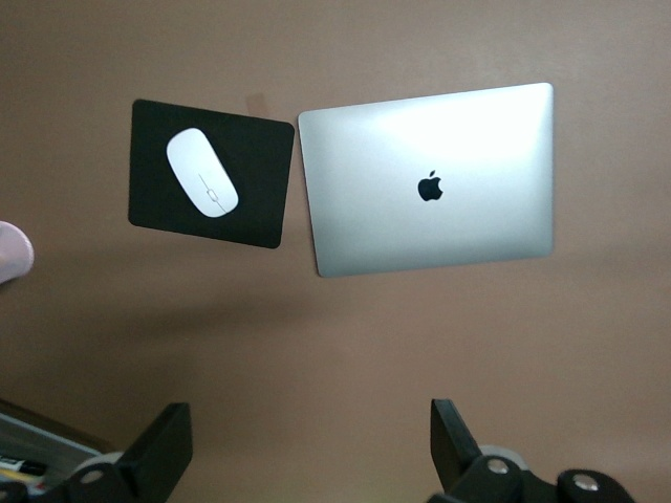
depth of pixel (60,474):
59 centimeters.
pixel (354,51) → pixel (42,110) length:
40 centimeters.
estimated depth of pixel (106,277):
56 centimeters.
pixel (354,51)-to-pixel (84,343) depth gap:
10 centimeters.
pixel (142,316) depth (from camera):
57 centimeters.
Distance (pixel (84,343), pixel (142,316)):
10 centimeters.
